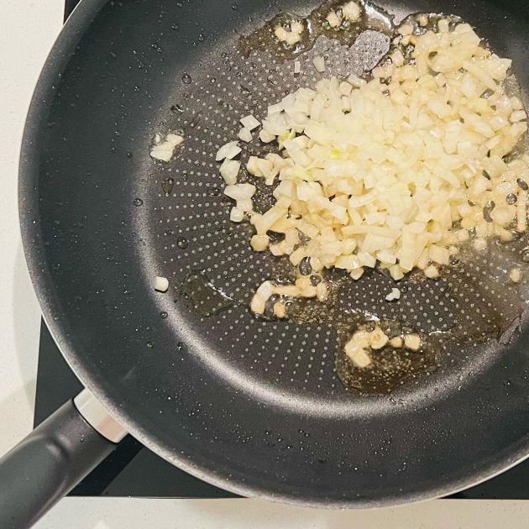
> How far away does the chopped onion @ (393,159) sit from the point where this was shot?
around 15.2 in
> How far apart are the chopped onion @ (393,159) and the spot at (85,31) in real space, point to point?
around 5.5 in
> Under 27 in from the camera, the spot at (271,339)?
yep
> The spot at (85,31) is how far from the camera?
around 14.2 in
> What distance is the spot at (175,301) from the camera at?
around 15.6 in
